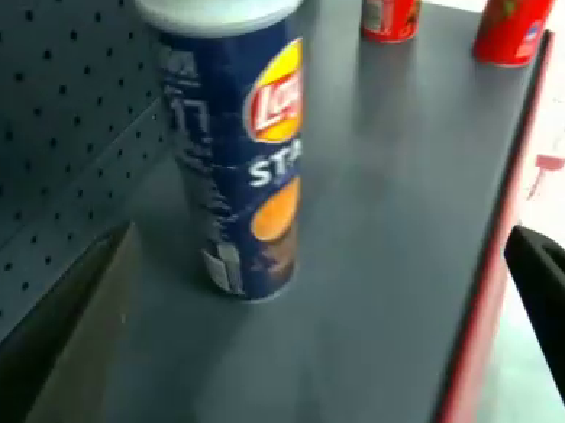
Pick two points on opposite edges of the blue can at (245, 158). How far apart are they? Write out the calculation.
Physical size ≈ 6.5 cm
Endpoints: (179, 165), (300, 154)
Size in the image = √((300 - 179)² + (165 - 154)²) = 121 px
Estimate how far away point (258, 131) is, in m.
0.226
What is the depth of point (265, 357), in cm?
32.4
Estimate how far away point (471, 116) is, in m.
0.471
